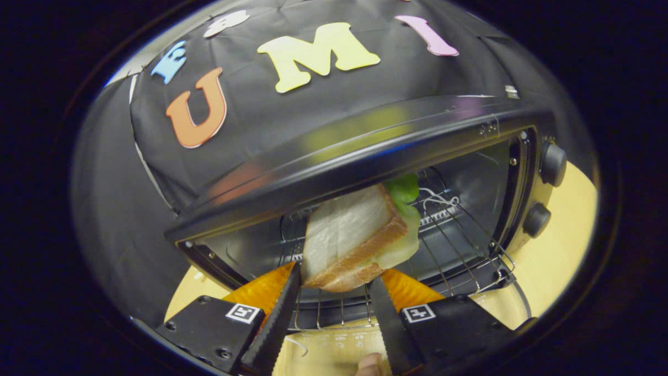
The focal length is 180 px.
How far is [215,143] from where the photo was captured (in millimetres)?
511

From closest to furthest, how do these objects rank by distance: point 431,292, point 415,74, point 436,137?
1. point 436,137
2. point 431,292
3. point 415,74

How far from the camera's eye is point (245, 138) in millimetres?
506

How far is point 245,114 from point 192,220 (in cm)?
54.0

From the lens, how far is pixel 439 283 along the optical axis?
130mm

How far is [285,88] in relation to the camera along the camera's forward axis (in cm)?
46.0

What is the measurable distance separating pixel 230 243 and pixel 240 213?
0.09 m

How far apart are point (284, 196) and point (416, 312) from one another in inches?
3.31

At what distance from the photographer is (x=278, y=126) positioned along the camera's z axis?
49.4 centimetres

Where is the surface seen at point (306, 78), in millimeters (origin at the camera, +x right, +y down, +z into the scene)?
(-83, -385, 449)

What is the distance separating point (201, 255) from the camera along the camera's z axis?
0.10 m

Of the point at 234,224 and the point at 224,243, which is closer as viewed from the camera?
the point at 234,224

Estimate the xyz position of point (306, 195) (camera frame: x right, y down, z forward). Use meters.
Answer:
(-0.010, 0.003, 0.068)

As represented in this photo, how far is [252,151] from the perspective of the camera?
0.52 metres

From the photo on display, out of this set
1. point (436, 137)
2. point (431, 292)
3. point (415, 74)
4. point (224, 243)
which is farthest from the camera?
point (415, 74)

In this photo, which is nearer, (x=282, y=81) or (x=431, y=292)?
(x=431, y=292)

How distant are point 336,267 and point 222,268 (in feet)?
0.30

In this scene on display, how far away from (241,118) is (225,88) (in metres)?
0.17

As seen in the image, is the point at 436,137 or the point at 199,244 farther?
the point at 199,244

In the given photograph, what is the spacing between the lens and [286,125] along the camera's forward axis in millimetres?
492

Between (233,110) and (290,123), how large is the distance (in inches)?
8.68

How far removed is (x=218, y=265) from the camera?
109 millimetres

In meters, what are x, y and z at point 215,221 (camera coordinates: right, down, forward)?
(-0.059, 0.018, 0.074)
